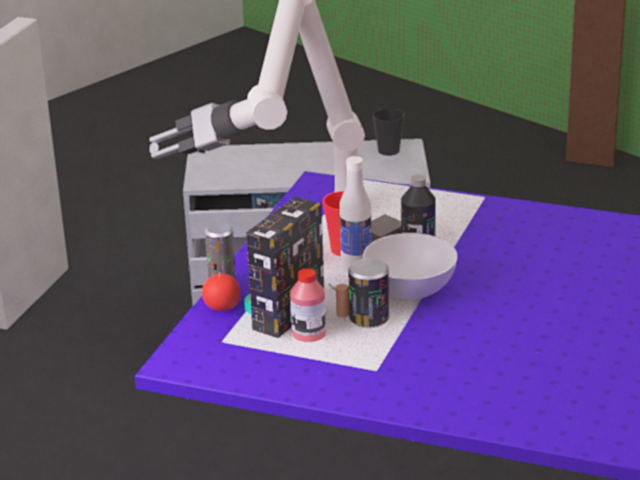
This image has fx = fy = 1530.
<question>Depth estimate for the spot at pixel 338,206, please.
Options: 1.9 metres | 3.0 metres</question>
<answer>3.0 metres</answer>
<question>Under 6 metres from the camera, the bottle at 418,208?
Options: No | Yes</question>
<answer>Yes</answer>
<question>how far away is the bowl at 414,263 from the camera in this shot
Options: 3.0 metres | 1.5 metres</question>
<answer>3.0 metres</answer>
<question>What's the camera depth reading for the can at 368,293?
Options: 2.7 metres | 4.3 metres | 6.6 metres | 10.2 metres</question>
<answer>2.7 metres</answer>
